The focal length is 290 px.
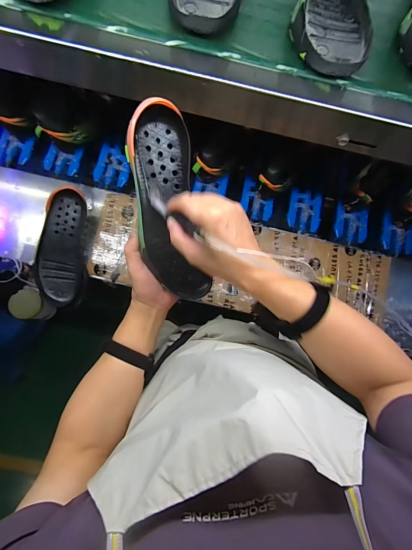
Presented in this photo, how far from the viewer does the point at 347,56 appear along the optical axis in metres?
0.40

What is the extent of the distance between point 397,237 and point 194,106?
0.73m

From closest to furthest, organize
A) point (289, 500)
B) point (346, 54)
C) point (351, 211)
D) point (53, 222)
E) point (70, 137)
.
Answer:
point (289, 500) < point (346, 54) < point (53, 222) < point (70, 137) < point (351, 211)

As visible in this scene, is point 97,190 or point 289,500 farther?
point 97,190

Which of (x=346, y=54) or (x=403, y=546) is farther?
(x=346, y=54)

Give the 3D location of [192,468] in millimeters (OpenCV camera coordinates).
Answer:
(-9, 139, 206)

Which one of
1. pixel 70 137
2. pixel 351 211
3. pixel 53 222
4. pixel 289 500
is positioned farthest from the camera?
pixel 351 211

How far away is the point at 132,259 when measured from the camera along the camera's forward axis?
433mm

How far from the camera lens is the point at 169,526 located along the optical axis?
0.640 feet

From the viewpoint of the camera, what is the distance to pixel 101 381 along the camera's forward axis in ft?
1.36

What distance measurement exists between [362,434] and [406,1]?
0.64 metres

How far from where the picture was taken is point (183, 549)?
18.3cm

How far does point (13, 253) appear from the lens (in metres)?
0.76

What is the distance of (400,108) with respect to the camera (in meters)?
0.47

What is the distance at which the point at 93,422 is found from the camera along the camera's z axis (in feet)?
1.28

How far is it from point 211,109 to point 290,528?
90.3 cm

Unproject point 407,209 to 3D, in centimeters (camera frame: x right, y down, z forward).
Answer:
(57.5, -18.7, 81.4)

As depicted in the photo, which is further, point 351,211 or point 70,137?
point 351,211

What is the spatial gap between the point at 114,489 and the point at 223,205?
28.3 centimetres

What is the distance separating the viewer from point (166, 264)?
450 mm

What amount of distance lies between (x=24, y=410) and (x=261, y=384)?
5.449ft

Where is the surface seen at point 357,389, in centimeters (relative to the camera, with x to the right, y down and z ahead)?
(18.1, 13.7, 34.1)

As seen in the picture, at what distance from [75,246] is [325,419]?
65.1cm
